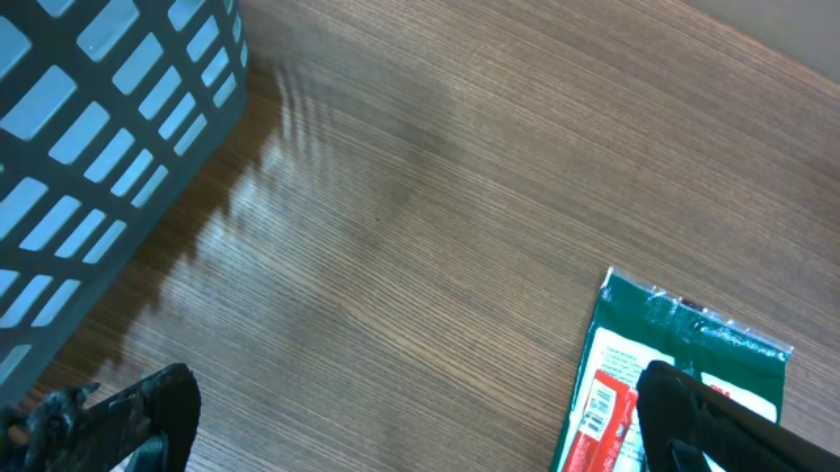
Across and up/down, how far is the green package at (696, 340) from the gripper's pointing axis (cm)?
right: 19.2 centimeters, down: 12.2 centimeters
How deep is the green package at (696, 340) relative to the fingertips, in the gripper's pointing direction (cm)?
around 16.3 centimeters
